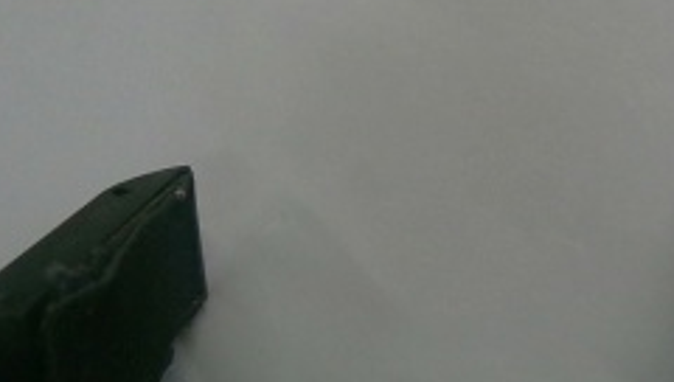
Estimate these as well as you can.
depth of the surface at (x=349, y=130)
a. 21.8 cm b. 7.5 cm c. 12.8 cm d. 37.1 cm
c.
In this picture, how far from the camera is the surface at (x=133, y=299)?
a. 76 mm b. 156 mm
a.
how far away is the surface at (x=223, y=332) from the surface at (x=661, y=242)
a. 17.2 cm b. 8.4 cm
b.
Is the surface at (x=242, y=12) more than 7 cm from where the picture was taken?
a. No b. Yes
b.
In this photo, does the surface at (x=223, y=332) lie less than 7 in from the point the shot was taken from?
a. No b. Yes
b.
